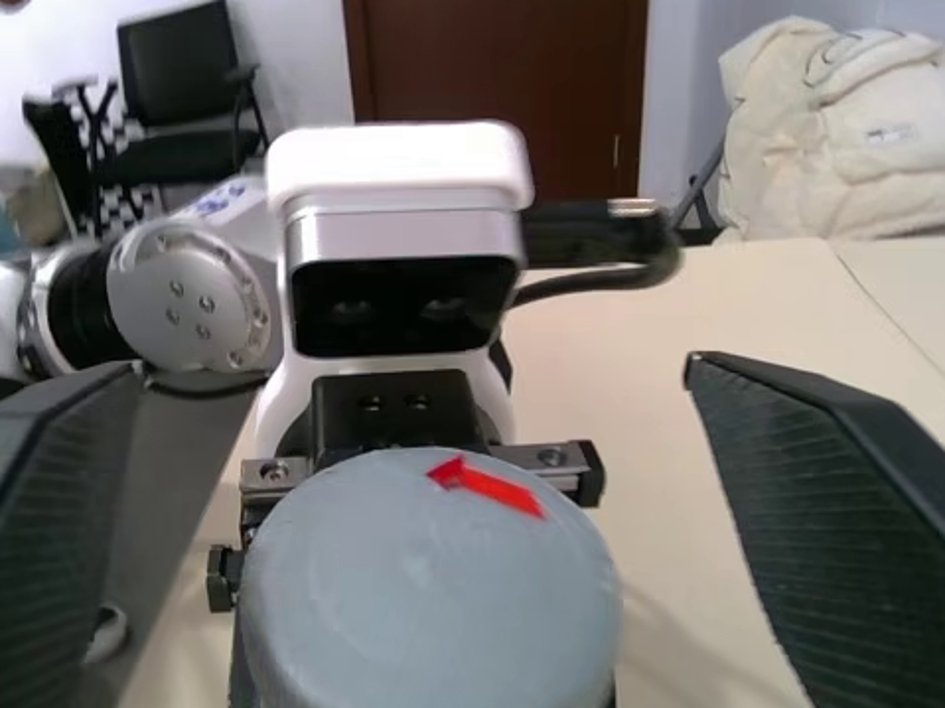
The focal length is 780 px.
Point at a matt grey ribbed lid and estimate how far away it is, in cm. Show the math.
Pixel: (431, 630)
Endpoints: (239, 618), (618, 618)
Size in the image = 618 − 239 = 379 px
True size ≈ 4.3 cm
Distance from the camera = focal length × true size ÷ size in the image = 780 × 4.3 ÷ 379 = 8.8 cm
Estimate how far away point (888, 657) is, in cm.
6.6
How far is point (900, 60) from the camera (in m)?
1.030
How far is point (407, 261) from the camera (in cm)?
13.1
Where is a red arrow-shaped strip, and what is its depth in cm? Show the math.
Pixel: (452, 474)
Endpoints: (439, 466), (543, 514)
Size in the image = √((543 − 439)² + (514 − 466)²) = 115 px
True size ≈ 1.6 cm
Distance from the camera = focal length × true size ÷ size in the image = 780 × 1.6 ÷ 115 = 10.9 cm
